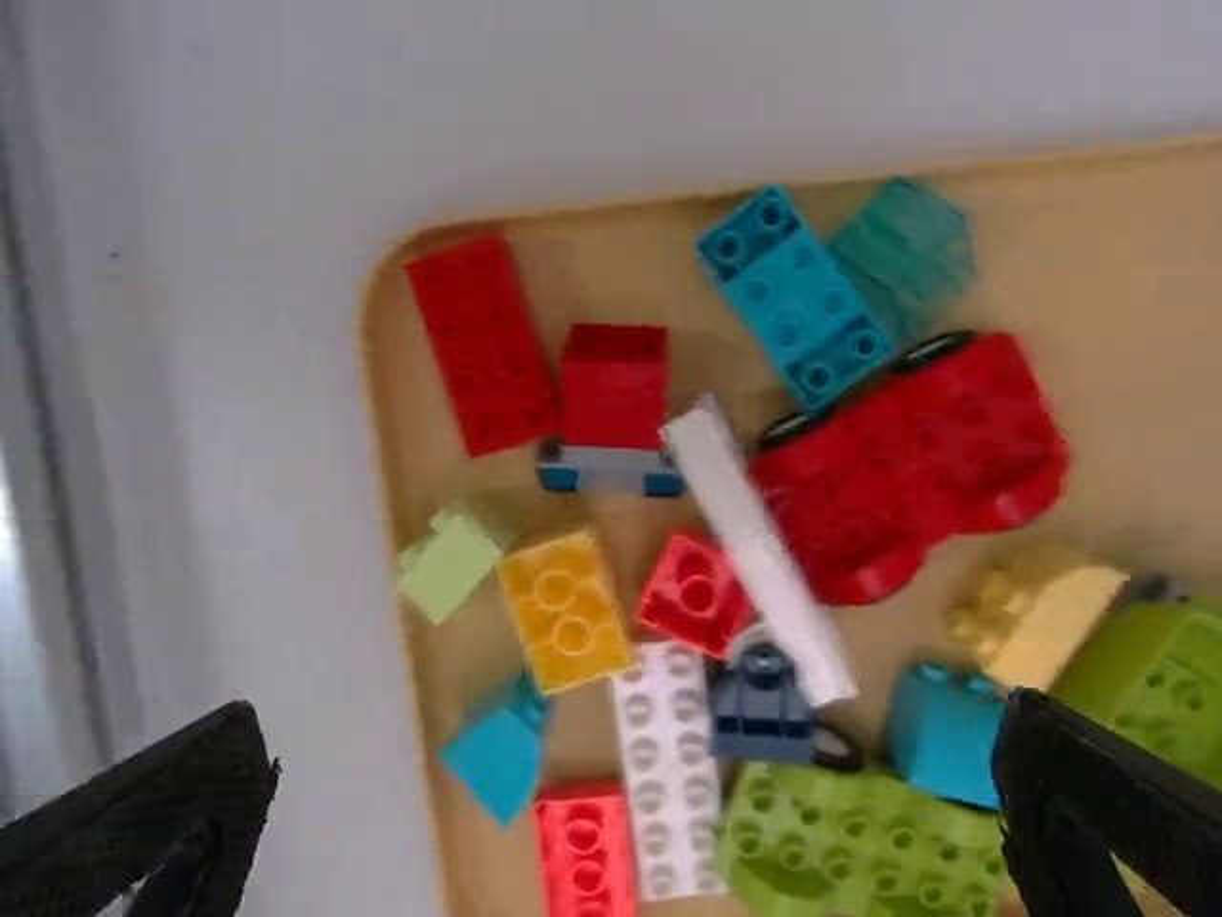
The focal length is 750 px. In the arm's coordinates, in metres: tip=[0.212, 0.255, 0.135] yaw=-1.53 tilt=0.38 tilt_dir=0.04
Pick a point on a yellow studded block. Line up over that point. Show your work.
Yellow studded block: pixel (568, 608)
Where the gripper would land: (629, 530)
Gap right in the image ≈ -0.020 m
Gap up in the image ≈ -0.022 m
Image right, in the arm's axes = (cos(yaw), sin(yaw)) = (cos(-1.53), sin(-1.53)) = (0.041, -0.999)
Image up, in the arm's axes = (-sin(yaw), cos(yaw)) = (0.999, 0.041)
Move = gap right · image right + gap up · image up = -0.020 · (0.041, -0.999) + (-0.022) · (0.999, 0.041) = (-0.023, 0.019) m
New position = tip + move = (0.212, 0.255) + (-0.023, 0.019) = (0.189, 0.274) m
Length of the move = √((-0.023)² + 0.019²) = 0.030 m
Already lined up (within 0.02 m)? 0.030 ≥ 0.02, so no
